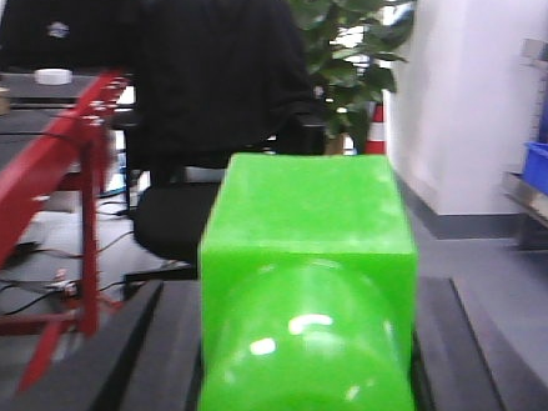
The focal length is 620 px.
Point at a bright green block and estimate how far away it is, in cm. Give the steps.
Position in the image: (311, 259)
Edge pixels: (202, 312), (412, 315)
Apparent size = sqrt((412 - 202)^2 + (315 - 312)^2) = 210 px
Physical size: about 3.0 cm
Distance from the camera = focal length * physical size / apparent size = 620 * 3.0 / 210 = 8.9 cm
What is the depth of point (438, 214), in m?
2.604
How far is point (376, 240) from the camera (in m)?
0.090
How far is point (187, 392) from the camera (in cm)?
8.5
